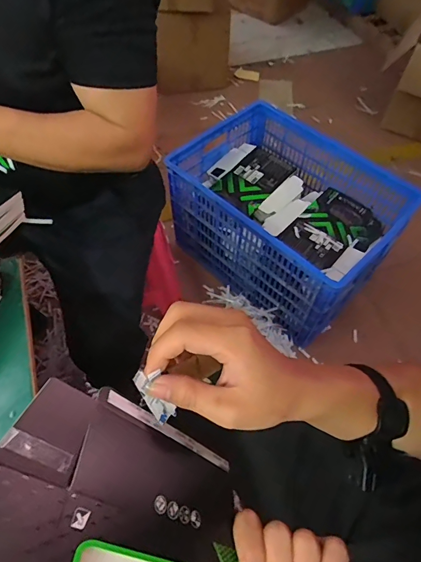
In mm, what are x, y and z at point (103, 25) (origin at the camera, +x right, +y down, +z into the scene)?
(-148, -355, 536)

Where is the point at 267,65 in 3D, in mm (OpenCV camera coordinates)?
(355, -1328, 2379)

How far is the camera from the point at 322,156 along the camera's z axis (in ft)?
4.659

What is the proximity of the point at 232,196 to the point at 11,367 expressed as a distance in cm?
100.6

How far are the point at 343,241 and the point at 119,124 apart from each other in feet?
2.925

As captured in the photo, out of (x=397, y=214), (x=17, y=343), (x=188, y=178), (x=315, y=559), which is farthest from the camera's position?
(x=397, y=214)

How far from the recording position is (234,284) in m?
1.439

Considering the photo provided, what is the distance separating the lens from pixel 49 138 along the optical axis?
1.894 feet

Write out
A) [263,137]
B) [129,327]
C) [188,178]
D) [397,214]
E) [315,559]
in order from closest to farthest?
1. [315,559]
2. [129,327]
3. [188,178]
4. [397,214]
5. [263,137]

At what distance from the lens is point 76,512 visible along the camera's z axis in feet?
0.703

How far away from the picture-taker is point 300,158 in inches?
58.35

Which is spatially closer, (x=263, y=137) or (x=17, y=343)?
(x=17, y=343)

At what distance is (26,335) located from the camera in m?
0.512

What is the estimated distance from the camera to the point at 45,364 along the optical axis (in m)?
1.300

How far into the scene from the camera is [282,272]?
1163 mm

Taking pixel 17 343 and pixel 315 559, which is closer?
pixel 315 559

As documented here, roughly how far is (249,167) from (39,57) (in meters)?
0.948

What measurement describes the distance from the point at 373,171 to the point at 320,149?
22.4cm

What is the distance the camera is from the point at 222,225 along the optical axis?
124.4 cm

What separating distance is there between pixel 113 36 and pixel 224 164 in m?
0.898

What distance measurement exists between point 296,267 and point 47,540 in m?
0.953

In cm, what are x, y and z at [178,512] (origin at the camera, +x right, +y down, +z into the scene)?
(-2.1, 15.7, 26.8)
